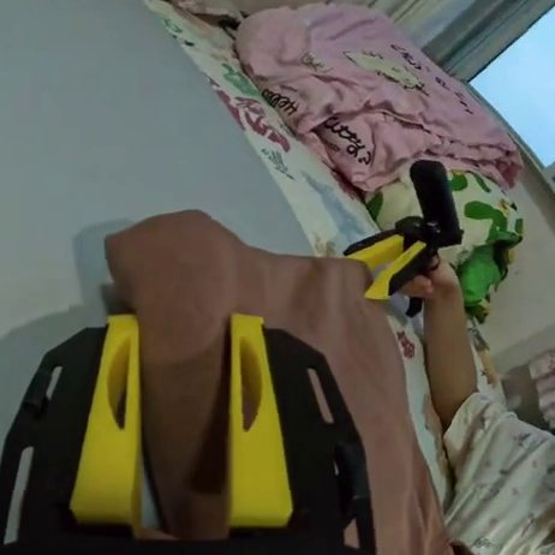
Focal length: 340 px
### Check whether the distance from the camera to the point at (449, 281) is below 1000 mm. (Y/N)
Y.

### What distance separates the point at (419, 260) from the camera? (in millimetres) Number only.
485

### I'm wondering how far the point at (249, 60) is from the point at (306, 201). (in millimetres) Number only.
827

